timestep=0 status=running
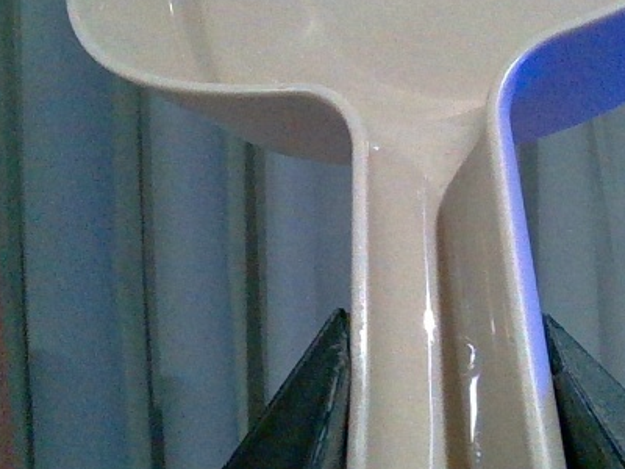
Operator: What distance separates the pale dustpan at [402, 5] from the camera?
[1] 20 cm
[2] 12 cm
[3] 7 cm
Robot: [1] 20 cm
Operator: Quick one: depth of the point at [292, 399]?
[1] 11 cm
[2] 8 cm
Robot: [2] 8 cm
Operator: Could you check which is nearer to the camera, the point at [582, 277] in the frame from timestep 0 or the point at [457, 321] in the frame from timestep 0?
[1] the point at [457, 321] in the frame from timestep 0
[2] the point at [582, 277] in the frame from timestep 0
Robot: [1] the point at [457, 321] in the frame from timestep 0
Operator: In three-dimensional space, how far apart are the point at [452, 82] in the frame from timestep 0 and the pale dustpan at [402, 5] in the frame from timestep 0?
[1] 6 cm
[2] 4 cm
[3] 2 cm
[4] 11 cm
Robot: [2] 4 cm
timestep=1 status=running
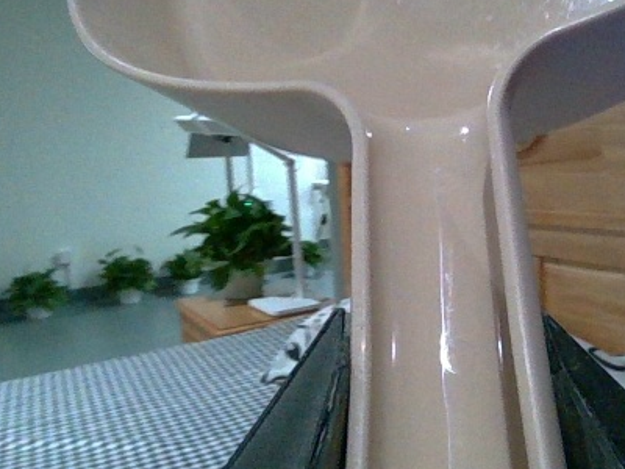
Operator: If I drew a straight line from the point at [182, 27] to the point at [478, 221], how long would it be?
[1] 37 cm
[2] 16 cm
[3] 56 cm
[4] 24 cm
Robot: [2] 16 cm
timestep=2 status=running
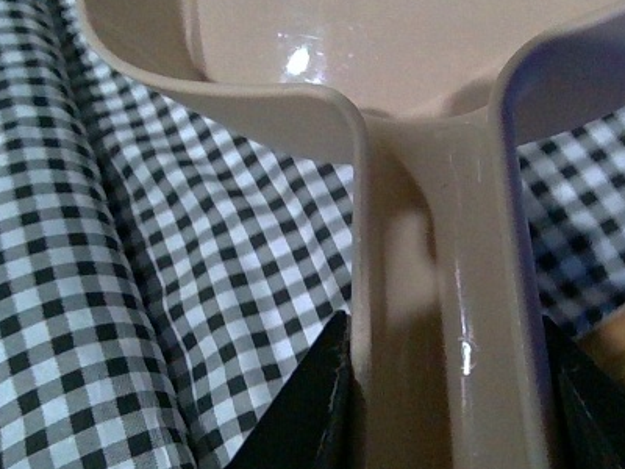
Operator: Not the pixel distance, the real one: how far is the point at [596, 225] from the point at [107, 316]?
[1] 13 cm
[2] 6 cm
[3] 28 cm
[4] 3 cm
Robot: [3] 28 cm
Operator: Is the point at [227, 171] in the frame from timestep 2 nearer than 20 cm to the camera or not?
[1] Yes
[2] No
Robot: [2] No
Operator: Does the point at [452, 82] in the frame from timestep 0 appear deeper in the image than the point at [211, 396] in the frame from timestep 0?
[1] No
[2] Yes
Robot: [1] No
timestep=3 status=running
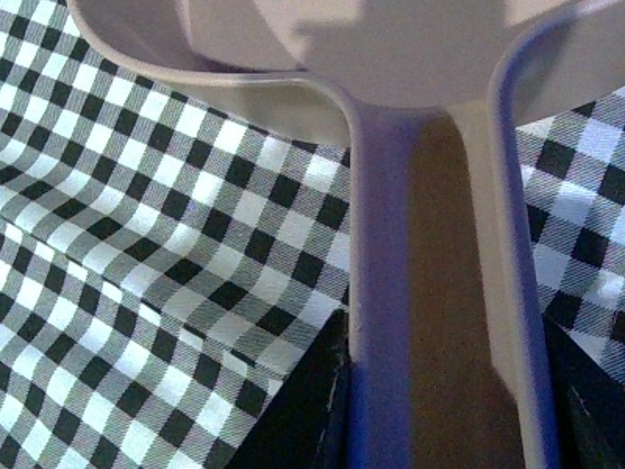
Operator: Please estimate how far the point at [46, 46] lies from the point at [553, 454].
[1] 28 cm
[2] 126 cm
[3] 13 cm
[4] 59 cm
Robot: [1] 28 cm
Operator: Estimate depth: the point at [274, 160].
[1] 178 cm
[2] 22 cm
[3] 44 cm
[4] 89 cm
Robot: [2] 22 cm
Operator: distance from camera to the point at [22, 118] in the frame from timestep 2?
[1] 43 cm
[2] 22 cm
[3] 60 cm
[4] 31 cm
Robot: [1] 43 cm
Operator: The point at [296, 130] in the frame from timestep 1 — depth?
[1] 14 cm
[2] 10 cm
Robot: [1] 14 cm
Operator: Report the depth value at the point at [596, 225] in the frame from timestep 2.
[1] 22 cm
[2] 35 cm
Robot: [2] 35 cm
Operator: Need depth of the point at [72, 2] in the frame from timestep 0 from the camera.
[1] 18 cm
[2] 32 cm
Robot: [1] 18 cm
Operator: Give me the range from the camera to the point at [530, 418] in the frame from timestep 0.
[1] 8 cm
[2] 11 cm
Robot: [1] 8 cm
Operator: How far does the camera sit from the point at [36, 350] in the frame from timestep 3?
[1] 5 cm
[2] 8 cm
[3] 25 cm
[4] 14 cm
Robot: [3] 25 cm
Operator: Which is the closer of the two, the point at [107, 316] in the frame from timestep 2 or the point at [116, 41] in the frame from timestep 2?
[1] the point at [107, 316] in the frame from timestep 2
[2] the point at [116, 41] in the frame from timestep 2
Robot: [2] the point at [116, 41] in the frame from timestep 2
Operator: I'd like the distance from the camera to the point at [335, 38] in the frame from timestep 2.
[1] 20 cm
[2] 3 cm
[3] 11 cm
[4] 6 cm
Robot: [1] 20 cm
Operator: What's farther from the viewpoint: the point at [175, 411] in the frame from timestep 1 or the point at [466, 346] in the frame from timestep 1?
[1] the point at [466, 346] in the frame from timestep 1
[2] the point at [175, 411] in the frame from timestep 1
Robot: [2] the point at [175, 411] in the frame from timestep 1
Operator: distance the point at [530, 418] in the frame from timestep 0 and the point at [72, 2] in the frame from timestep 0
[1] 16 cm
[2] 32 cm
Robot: [1] 16 cm
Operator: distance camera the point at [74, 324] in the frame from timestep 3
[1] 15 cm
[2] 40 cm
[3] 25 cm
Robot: [3] 25 cm
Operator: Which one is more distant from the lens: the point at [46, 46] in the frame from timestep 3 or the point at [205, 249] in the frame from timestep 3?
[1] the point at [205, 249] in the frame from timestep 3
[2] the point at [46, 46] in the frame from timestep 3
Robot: [2] the point at [46, 46] in the frame from timestep 3
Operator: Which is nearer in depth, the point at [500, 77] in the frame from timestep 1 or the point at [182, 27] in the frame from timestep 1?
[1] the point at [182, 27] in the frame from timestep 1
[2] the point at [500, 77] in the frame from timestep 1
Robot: [2] the point at [500, 77] in the frame from timestep 1
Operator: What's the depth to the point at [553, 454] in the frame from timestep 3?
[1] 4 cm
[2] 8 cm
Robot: [2] 8 cm
